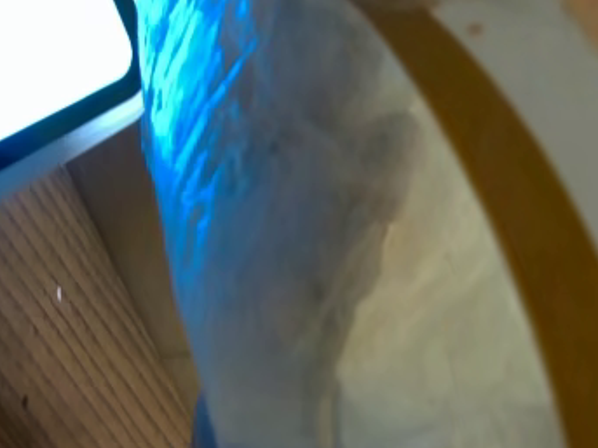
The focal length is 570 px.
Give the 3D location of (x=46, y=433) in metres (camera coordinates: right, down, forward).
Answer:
(-0.098, 0.081, 0.229)

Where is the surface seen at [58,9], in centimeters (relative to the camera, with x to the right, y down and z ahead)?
(-6.2, -5.6, 14.8)

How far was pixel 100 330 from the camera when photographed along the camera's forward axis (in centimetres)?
26.3

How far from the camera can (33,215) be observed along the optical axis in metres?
0.24

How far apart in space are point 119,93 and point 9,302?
0.345 feet

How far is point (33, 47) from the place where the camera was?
0.14m

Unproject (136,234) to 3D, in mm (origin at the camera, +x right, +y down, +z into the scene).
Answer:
(-80, 5, 285)

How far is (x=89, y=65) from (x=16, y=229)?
9.9cm

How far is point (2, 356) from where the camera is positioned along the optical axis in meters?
0.22

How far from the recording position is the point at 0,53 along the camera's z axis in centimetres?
13.7

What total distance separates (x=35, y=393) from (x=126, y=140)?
111mm

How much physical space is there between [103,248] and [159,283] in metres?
0.04

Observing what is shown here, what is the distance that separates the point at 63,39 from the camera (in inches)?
5.87

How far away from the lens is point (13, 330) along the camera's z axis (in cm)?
22.1

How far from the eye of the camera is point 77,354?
24.8cm

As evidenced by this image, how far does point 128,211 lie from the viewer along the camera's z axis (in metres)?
0.28
